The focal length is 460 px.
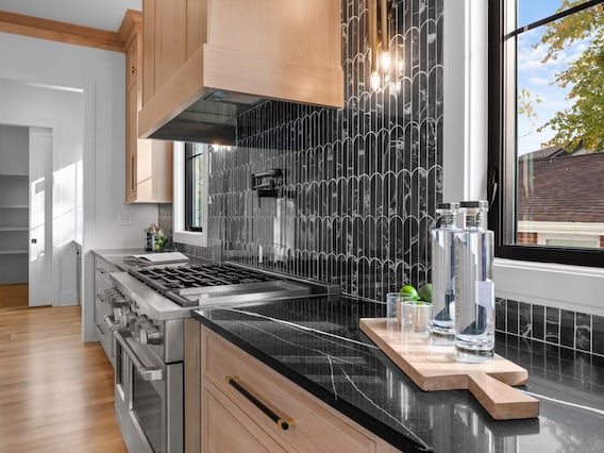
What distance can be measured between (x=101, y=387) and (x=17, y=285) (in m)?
5.21

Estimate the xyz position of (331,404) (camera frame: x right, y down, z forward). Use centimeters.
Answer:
(5, 31, 79)

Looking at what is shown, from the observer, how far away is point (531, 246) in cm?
123

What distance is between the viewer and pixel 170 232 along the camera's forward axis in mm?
4323

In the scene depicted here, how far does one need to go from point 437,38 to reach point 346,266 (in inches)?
33.7

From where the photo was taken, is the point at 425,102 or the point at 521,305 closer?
the point at 521,305

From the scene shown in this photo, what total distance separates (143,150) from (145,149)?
0.02 m

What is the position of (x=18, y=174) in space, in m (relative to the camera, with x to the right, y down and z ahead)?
(-4.43, -0.81, 7.20)

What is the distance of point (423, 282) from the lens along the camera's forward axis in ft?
4.60

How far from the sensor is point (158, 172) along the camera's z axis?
4203 mm

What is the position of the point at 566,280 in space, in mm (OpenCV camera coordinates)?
(617, 125, 1056)

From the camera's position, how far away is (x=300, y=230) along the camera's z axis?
6.79 feet

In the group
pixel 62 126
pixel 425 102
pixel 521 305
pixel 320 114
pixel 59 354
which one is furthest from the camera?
pixel 62 126

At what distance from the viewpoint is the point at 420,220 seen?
142 cm

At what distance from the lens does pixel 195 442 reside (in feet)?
4.90

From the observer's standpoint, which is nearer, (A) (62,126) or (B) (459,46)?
(B) (459,46)

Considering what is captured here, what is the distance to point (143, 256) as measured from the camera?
10.5 ft

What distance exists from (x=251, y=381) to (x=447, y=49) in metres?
1.08

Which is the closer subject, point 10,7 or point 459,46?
point 459,46

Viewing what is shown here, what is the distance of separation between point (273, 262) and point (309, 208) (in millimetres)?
429

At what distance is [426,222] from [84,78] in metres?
4.06

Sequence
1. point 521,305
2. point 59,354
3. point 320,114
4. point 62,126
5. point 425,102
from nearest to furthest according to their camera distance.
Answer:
point 521,305, point 425,102, point 320,114, point 59,354, point 62,126

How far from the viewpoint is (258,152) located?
96.9 inches
